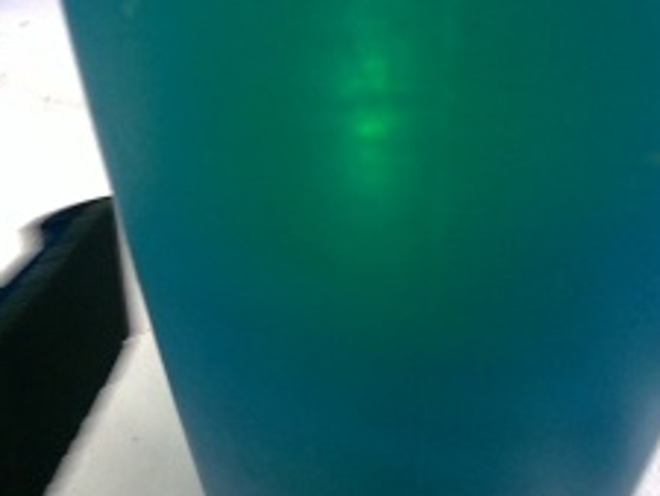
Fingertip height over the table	2.3 in
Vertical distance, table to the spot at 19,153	0.0 in
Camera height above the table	5.4 in
